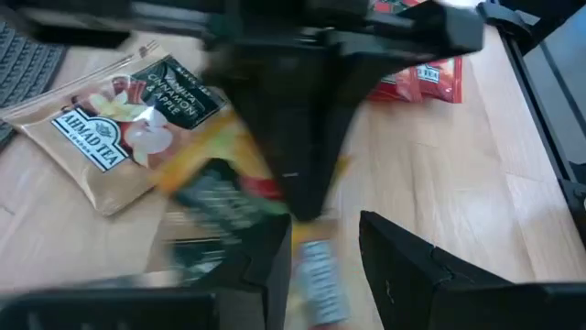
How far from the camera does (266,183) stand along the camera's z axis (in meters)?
0.13

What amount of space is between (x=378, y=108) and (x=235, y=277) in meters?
0.15

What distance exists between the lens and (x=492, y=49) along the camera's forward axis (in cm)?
25.6

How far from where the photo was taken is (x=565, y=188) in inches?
7.42

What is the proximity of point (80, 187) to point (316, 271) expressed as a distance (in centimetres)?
10.1

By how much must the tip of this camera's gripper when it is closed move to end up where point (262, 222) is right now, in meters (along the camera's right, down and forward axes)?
(-0.024, 0.004, 0.014)

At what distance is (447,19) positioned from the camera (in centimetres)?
11.6

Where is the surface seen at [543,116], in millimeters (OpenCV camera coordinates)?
(191, -39, 226)

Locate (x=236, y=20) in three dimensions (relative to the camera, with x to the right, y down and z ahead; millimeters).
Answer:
(-17, -43, 85)

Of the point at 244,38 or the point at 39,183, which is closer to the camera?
the point at 244,38

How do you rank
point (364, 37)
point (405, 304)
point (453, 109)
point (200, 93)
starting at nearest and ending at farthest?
point (405, 304) → point (364, 37) → point (200, 93) → point (453, 109)

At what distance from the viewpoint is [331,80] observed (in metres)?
0.11

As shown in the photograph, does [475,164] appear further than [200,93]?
Yes

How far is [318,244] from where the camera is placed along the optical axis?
129 millimetres

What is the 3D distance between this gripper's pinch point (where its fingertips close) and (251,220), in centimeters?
3.2

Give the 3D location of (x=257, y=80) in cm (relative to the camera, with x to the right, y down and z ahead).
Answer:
(-1.3, -3.0, 10.0)

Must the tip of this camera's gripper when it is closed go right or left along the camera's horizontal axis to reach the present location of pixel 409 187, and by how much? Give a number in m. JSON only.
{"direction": "right", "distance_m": 0.051}

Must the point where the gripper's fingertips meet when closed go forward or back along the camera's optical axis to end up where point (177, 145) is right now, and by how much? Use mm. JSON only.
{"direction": "forward", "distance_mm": 25}

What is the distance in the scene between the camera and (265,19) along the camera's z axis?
0.297 feet

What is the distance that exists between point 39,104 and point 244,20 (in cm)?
10.4

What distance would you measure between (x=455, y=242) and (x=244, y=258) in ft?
0.40

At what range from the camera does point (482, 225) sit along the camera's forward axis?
158 millimetres

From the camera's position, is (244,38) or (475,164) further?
(475,164)

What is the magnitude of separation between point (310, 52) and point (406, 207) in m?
0.09

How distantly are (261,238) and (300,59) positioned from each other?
0.191 ft

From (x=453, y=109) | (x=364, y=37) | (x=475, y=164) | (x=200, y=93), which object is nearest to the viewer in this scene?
(x=364, y=37)

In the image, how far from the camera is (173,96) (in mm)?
146
